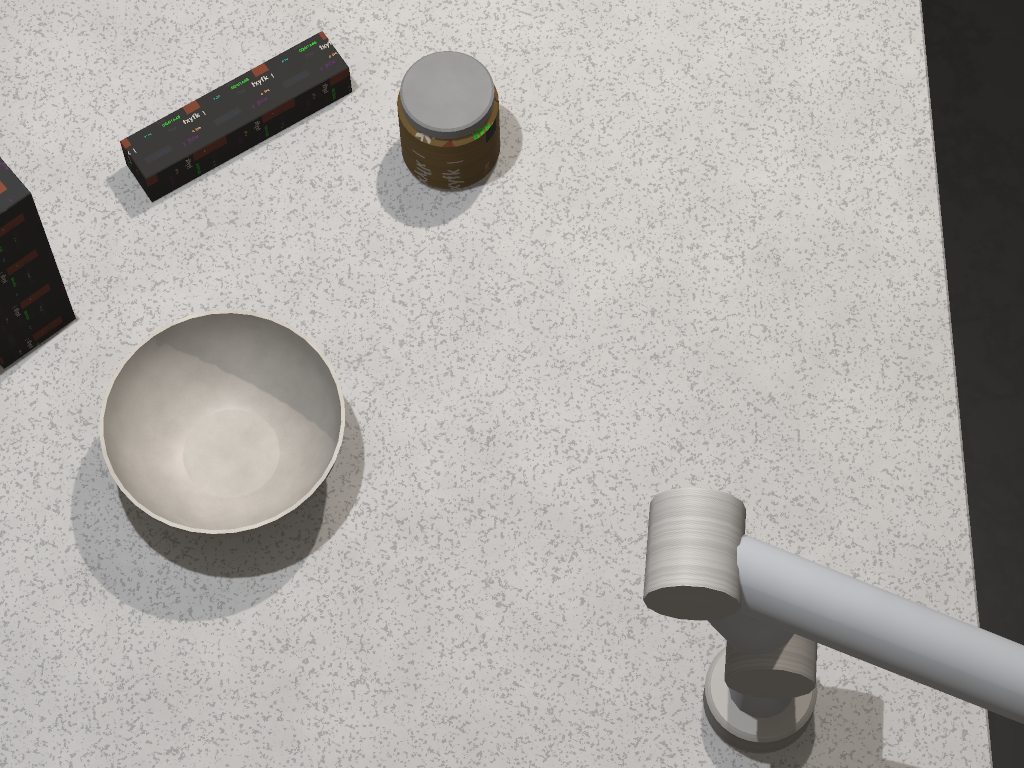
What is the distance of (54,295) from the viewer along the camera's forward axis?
2.115 m

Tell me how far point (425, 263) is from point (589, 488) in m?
0.238

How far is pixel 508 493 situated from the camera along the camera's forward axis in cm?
209.7

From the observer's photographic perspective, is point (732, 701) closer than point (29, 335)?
Yes

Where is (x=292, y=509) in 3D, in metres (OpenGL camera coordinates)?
(-0.165, -0.094, -2.020)

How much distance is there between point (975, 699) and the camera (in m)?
1.784

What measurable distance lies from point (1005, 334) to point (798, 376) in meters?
0.848

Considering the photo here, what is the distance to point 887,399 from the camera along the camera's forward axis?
212.7cm

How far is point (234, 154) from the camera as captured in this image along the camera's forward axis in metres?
2.224

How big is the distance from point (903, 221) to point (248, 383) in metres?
0.548

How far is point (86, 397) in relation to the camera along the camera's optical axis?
2137mm

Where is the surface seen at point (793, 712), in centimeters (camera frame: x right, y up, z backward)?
(20.7, -24.2, -198.2)

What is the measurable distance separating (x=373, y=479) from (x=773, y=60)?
0.502 metres

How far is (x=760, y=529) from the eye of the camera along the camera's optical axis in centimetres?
208.2

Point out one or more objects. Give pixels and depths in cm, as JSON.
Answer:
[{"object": "box", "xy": [236, 116], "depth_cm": 219.9}, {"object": "jar", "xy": [449, 120], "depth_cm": 213.1}]

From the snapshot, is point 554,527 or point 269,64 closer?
point 554,527

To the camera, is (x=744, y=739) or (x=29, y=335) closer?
(x=744, y=739)

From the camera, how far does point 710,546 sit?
173.4cm
